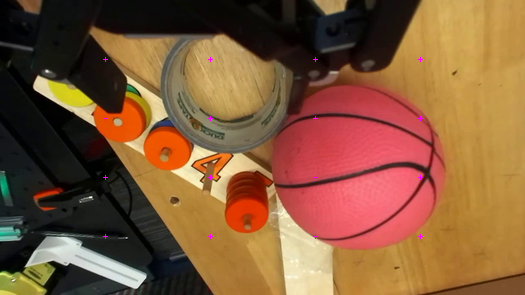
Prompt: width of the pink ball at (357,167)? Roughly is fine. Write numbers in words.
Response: eleven centimetres

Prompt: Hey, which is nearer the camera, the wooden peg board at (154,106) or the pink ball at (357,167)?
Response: the pink ball

